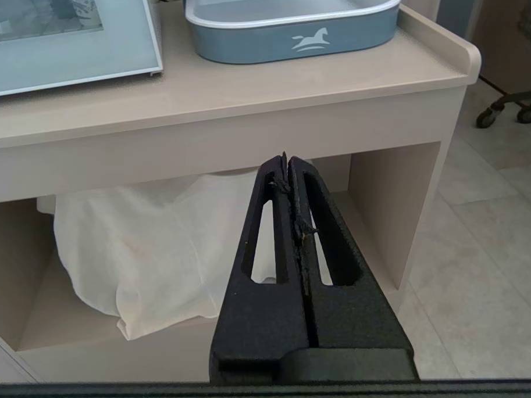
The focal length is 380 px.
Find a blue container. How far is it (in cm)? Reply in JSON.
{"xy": [263, 32], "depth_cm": 53.5}
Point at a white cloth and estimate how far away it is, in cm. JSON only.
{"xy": [146, 234], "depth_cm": 71.5}
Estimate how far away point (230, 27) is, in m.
0.528
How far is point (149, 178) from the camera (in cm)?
53.5
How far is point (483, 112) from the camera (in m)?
1.873
